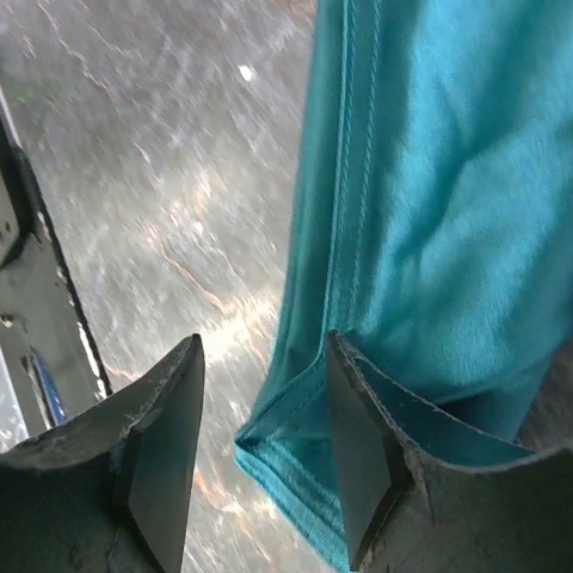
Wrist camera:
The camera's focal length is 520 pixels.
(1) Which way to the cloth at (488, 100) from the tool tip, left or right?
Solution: Right
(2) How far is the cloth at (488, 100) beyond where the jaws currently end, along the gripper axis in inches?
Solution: 0.7 inches
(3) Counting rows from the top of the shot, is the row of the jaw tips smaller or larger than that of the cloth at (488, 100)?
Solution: Larger
